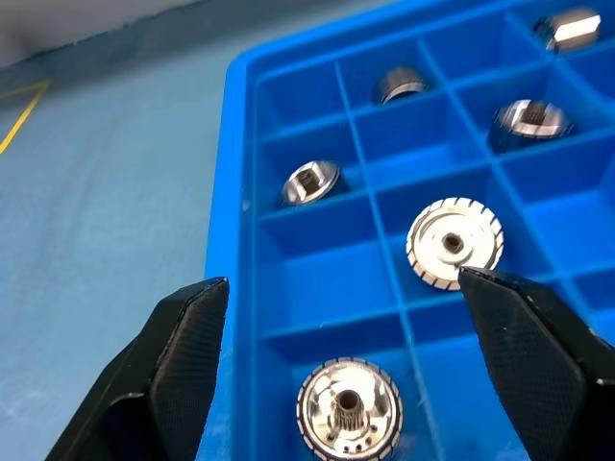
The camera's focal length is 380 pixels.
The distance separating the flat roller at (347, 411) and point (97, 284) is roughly 18.9 centimeters.
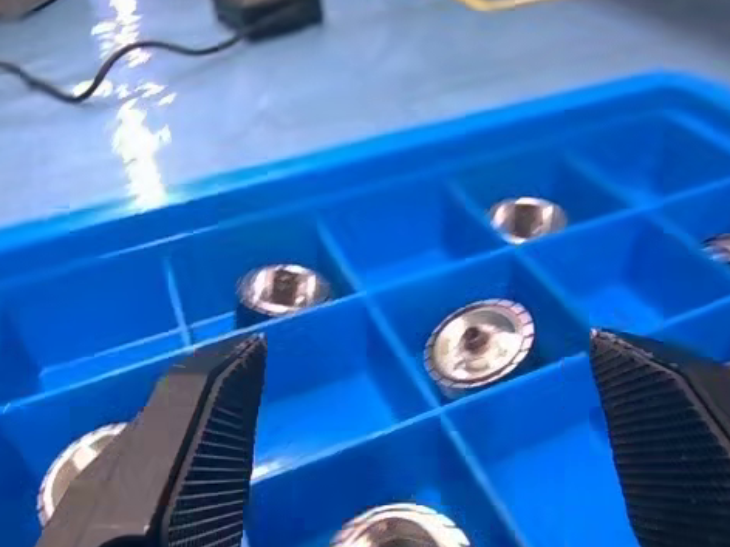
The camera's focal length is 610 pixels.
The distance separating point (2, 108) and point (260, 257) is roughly 30.7 centimeters.
